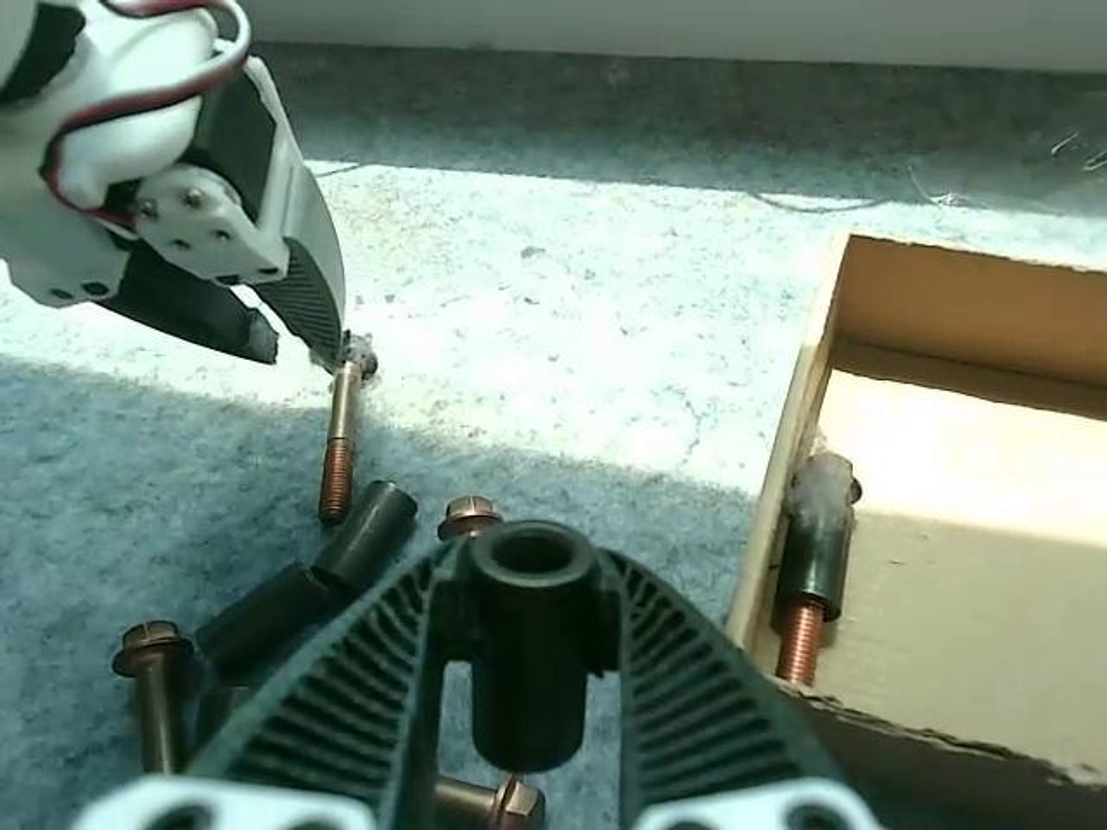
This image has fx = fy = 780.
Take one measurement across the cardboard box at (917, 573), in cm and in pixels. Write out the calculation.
Real size ≈ 16.0 cm
Endpoints: (917, 246), (917, 794)
Size in pixels = 794 − 246 = 548 px
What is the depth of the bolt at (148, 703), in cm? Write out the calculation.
Real size ≈ 3.9 cm
Endpoints: (144, 770), (154, 622)
Size in pixels = √((154 − 144)² + (770 − 622)²) = 148 px
Distance from the camera = focal length × real size / size in pixels = 780 × 3.9 / 148 = 20.6 cm
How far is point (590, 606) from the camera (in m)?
0.12
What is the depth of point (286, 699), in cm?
8.7
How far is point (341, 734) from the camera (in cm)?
8.4
